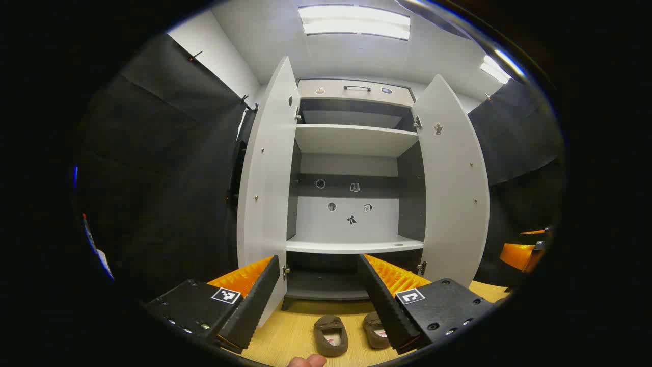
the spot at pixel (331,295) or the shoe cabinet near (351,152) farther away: shoe cabinet near (351,152)
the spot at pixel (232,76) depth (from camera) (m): 1.23
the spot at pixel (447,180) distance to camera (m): 0.38
